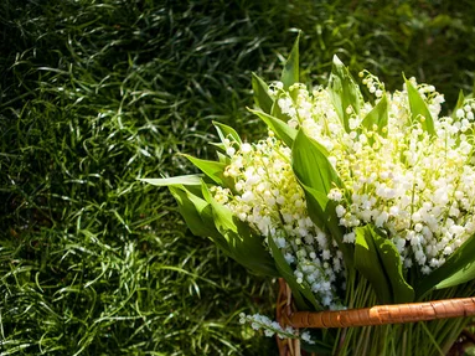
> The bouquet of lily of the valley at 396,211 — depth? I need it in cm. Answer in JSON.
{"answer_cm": 72.7}
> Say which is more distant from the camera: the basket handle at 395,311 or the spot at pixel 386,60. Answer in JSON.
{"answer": "spot at pixel 386,60"}
